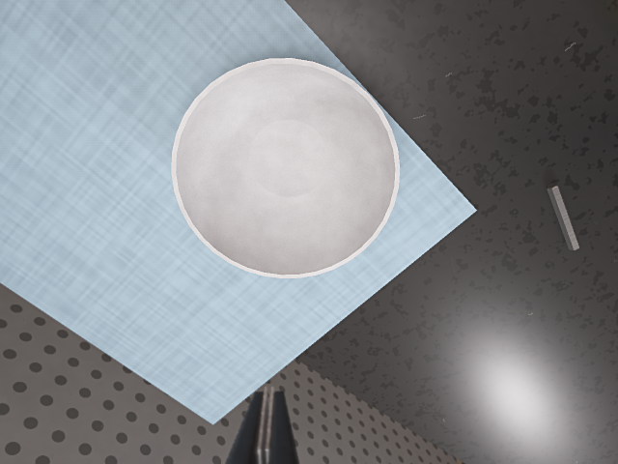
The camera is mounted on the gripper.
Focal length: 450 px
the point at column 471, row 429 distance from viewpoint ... 0.464 m
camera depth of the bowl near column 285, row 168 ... 0.343 m
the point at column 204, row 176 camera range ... 0.323 m
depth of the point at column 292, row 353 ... 0.422 m
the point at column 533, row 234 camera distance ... 0.372 m
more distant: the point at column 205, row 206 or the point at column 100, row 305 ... the point at column 100, row 305
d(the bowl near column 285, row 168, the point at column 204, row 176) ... 0.062 m
